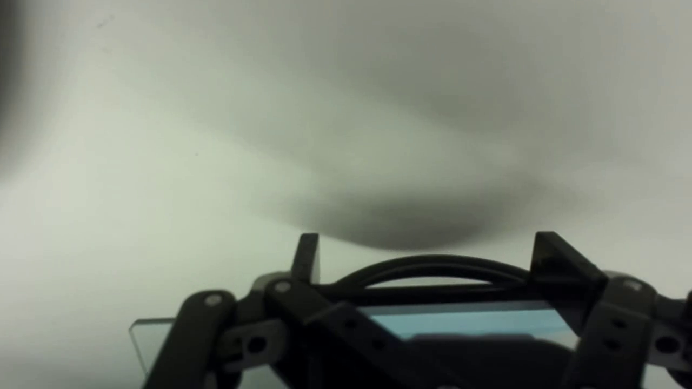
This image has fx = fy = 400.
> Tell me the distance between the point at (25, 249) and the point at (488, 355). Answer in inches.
9.3 inches
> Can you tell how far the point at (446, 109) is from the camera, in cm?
18.5 centimeters
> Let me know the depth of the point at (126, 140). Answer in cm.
19.0 centimeters
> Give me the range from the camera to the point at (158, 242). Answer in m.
0.209 meters
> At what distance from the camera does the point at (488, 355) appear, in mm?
91 millimeters
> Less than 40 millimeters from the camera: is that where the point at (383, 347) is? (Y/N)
N
